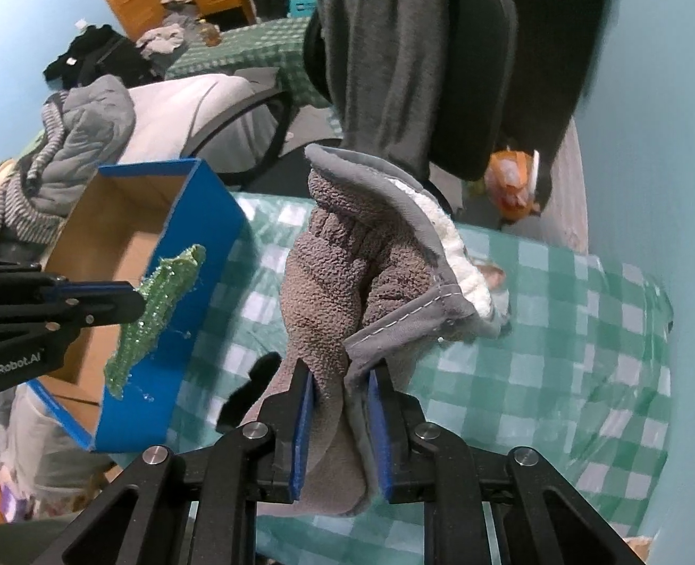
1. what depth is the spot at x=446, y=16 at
Approximately 0.351 metres
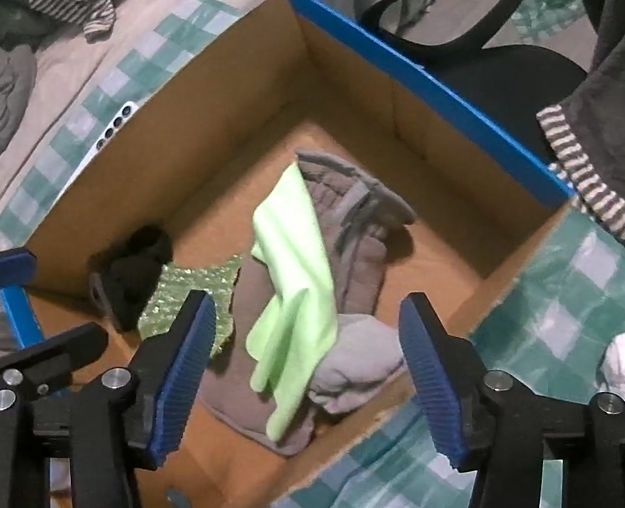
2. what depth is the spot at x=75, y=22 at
Approximately 0.778 metres
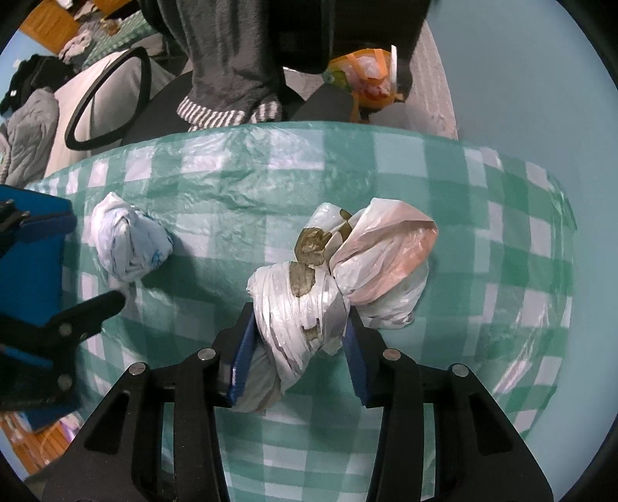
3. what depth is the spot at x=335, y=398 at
Approximately 0.138 metres
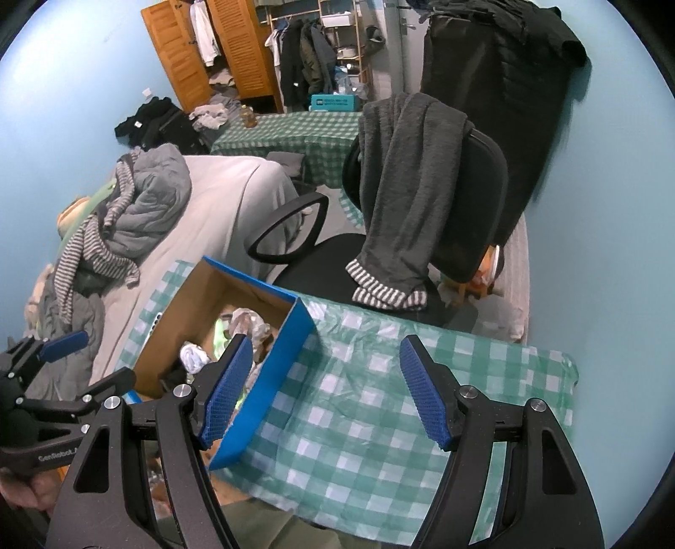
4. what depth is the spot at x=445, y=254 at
Approximately 0.591 metres
